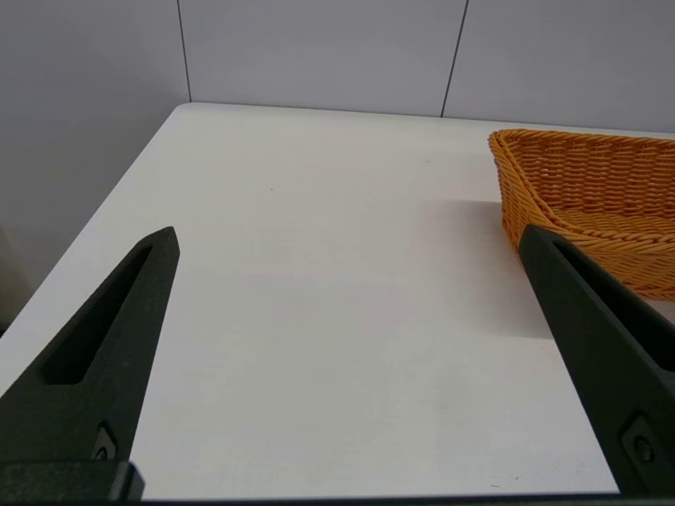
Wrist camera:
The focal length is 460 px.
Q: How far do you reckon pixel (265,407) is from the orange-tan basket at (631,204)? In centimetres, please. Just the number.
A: 47.0
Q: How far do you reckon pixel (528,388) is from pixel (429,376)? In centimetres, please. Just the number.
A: 7.4
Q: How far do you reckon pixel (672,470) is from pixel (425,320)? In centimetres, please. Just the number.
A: 31.4
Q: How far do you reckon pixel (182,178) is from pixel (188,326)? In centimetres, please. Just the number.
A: 23.1
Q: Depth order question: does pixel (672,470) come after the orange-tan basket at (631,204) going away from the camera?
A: Nope
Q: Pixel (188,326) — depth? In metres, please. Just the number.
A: 0.354
